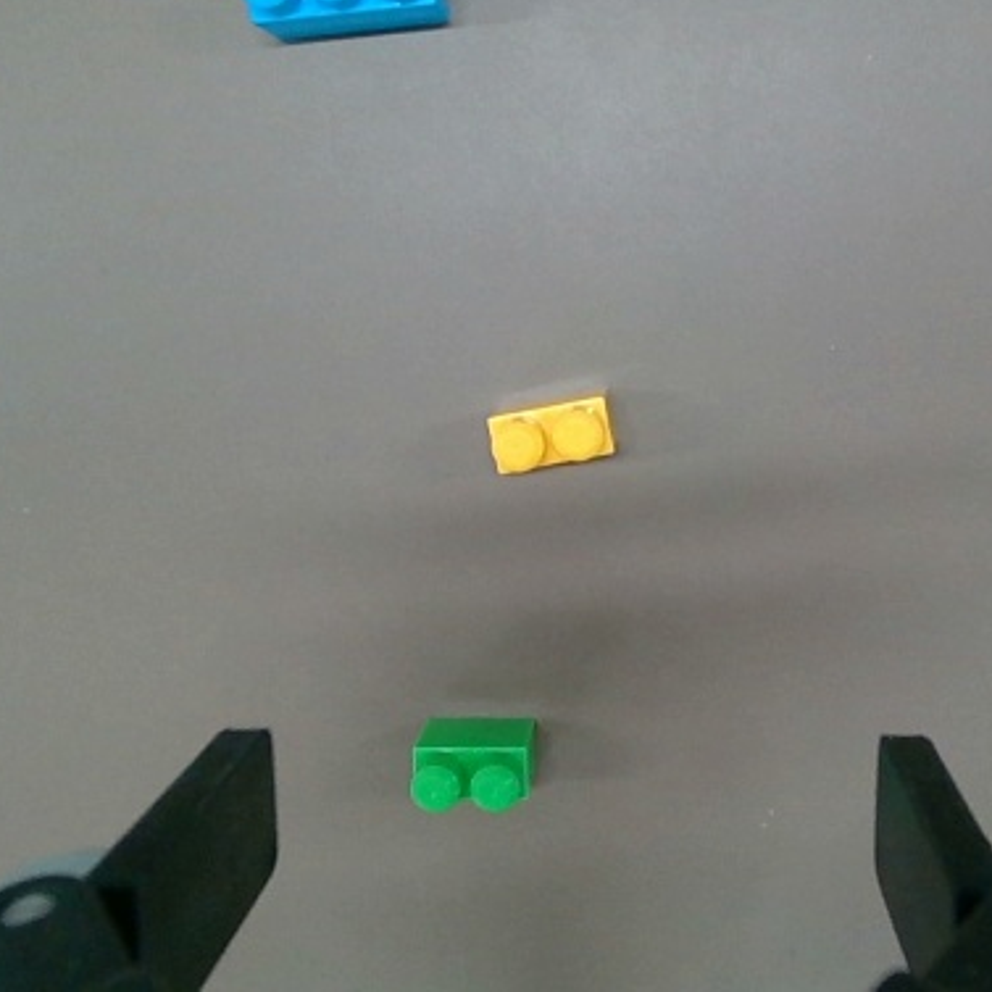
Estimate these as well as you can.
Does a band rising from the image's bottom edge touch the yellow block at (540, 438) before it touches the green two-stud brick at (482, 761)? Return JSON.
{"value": "no"}
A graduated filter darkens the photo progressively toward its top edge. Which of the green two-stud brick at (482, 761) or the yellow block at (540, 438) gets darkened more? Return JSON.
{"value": "the yellow block"}
